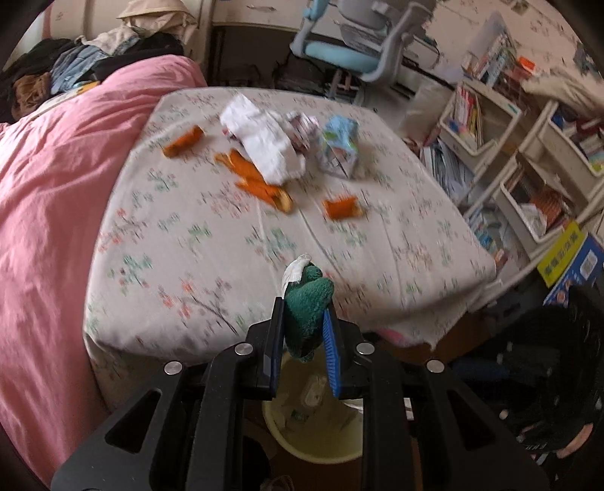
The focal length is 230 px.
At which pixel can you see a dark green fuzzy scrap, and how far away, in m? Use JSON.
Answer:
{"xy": [308, 310], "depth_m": 0.105}

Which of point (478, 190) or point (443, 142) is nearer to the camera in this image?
point (478, 190)

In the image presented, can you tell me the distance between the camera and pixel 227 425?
42 mm

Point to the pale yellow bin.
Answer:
(321, 450)

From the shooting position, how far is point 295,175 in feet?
0.774

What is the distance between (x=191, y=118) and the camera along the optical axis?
12.25 inches

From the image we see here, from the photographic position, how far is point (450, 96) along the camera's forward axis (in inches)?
26.89

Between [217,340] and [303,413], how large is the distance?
0.394 m

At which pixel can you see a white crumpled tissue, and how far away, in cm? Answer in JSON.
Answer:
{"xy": [264, 144], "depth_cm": 23.8}

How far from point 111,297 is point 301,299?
6.01 inches

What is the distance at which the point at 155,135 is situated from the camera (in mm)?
263

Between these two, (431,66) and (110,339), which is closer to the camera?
(110,339)

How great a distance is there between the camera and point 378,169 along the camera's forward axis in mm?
337

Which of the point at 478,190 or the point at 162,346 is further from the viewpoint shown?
the point at 478,190

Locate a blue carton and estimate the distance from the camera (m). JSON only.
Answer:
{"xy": [338, 145], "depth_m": 0.262}

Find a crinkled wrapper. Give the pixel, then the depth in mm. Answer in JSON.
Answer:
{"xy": [302, 125], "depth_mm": 318}

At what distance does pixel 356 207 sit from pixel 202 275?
6.91 inches

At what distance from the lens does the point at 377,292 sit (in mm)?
200

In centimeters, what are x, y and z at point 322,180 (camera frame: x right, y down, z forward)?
(2.8, -8.2, 28.3)

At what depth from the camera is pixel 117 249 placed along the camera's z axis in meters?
0.159

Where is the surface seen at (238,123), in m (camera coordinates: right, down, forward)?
(-0.074, -0.146, 0.242)

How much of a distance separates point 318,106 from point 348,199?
322 millimetres
